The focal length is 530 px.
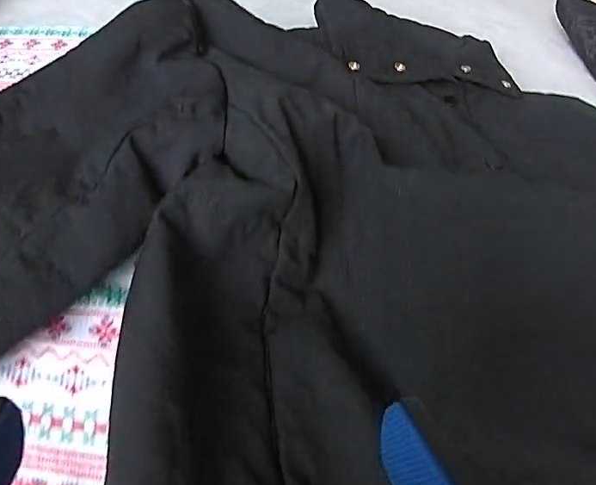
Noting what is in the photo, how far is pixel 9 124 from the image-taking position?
0.920ft

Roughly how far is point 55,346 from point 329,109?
0.224 metres

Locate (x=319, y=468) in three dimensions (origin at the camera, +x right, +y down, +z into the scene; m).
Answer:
(0.011, 0.092, 0.205)

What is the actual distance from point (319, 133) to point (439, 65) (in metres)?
0.196

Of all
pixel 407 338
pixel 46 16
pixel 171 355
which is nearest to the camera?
pixel 171 355

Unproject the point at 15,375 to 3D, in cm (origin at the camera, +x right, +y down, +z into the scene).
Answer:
(-13.5, 6.4, 22.4)

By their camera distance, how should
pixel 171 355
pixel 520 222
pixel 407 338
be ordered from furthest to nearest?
pixel 520 222 → pixel 407 338 → pixel 171 355

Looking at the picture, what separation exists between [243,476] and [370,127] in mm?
245

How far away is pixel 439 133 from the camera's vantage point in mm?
385

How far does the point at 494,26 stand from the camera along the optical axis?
73.8 centimetres

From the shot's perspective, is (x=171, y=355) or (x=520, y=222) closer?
(x=171, y=355)

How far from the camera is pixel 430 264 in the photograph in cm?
27.9

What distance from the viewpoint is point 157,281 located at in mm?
224

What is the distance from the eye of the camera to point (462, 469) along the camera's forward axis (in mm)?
86

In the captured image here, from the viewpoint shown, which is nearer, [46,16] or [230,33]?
[230,33]

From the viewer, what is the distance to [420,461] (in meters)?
0.093

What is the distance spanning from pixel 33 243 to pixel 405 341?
189 mm

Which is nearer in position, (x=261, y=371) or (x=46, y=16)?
(x=261, y=371)

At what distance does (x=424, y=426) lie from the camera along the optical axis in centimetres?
10.0

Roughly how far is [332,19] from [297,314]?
0.331m

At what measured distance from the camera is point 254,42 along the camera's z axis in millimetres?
382

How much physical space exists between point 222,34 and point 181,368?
0.269m

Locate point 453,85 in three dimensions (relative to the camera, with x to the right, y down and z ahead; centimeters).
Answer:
(14.0, -13.6, 44.0)
